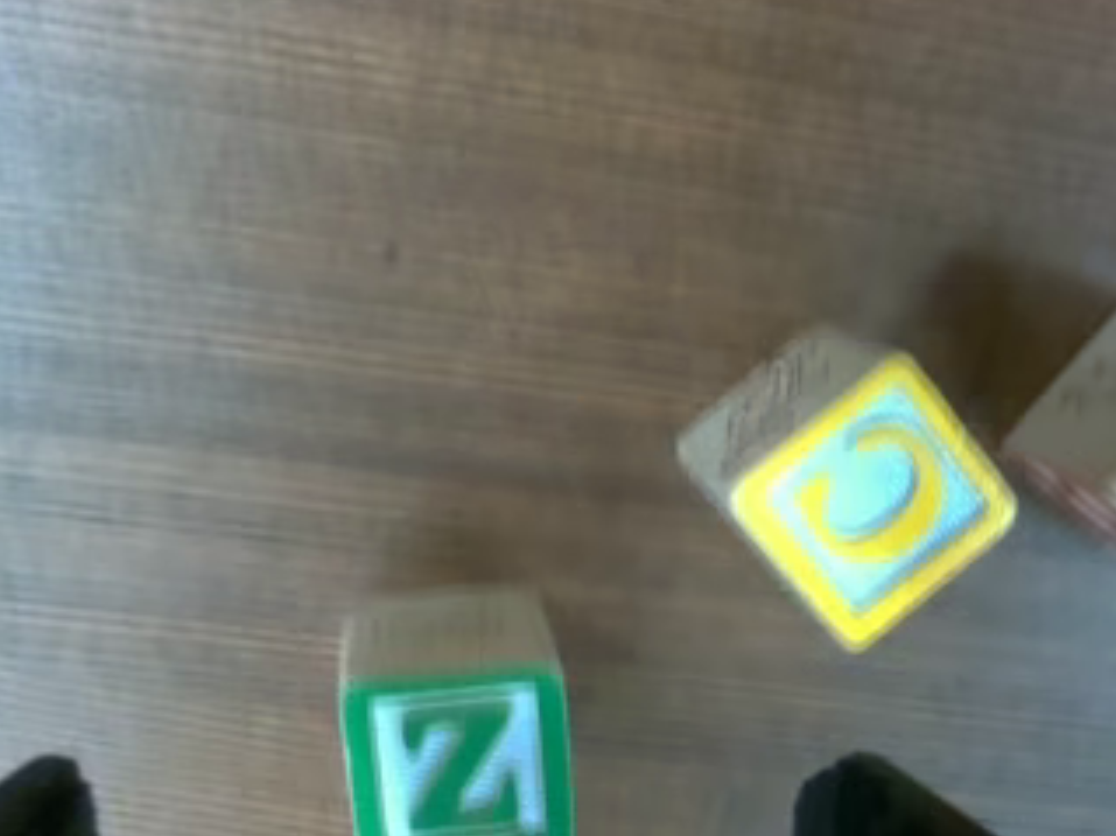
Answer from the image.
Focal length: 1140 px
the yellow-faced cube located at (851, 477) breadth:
3.1 cm
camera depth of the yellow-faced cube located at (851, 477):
14.8 cm
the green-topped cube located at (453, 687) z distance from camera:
15.1 cm
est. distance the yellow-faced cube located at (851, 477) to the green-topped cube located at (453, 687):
5.9 cm
